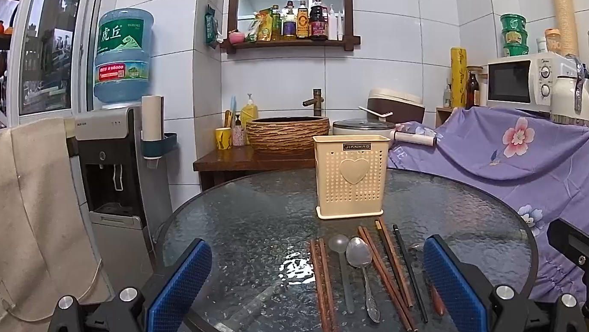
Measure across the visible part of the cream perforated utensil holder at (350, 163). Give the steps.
Physical size ≈ 13.5 cm
Edges: (316, 177), (385, 175)
Apparent size = sqrt((385 - 316)^2 + (177 - 175)^2) = 69 px
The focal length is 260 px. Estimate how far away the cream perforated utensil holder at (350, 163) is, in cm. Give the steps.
Depth = focal length * physical size / apparent size = 260 * 13.5 / 69 = 50.9 cm
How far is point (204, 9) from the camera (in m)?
1.009
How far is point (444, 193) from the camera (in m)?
0.626
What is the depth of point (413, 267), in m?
0.338
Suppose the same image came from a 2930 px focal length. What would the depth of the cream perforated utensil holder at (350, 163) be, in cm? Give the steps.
Depth = focal length * physical size / apparent size = 2930 * 13.5 / 69 = 573.3 cm
